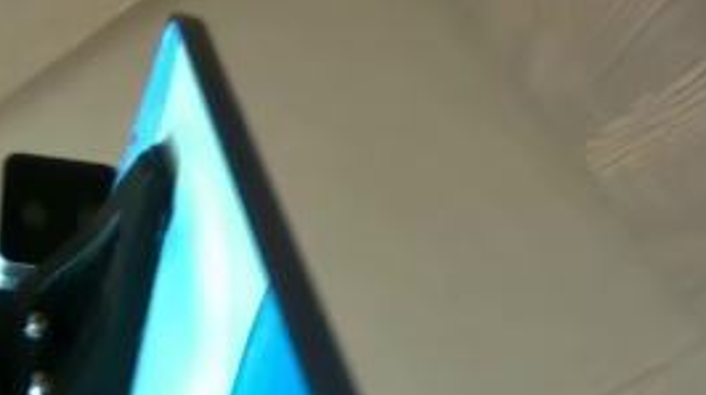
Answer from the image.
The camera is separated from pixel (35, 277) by 225 mm.
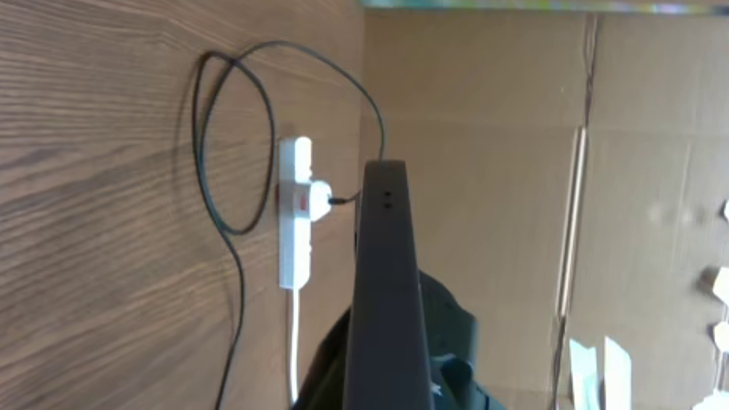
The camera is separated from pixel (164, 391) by 473 mm.
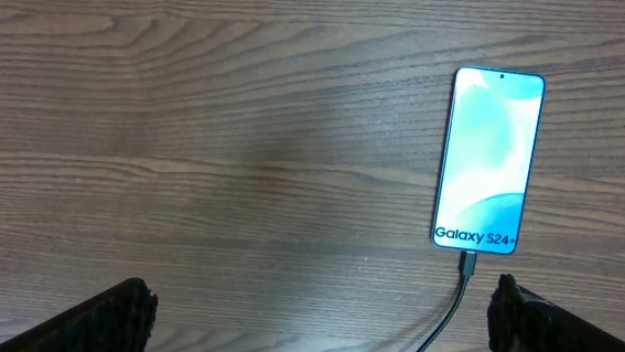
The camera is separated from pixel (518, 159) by 300 mm.
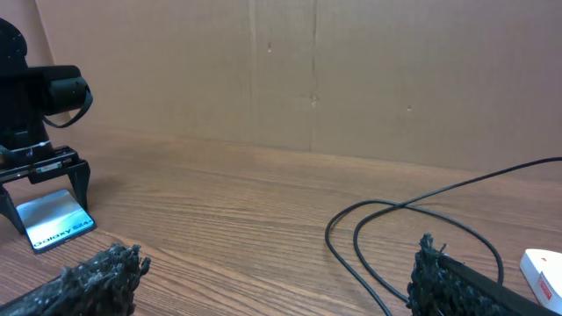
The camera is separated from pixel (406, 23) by 504 mm.
